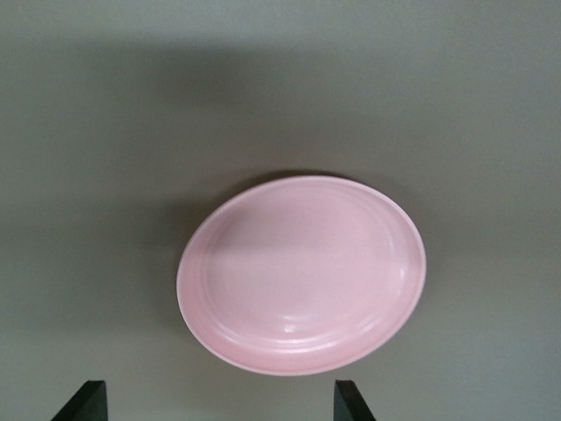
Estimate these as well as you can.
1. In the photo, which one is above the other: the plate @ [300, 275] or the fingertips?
The plate @ [300, 275] appears above the fingertips in the photo.
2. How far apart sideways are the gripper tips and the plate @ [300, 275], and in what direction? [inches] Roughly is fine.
Estimate: 2 in to the right.
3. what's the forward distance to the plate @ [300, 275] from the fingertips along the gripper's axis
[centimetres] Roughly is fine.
Looks like 16 cm.
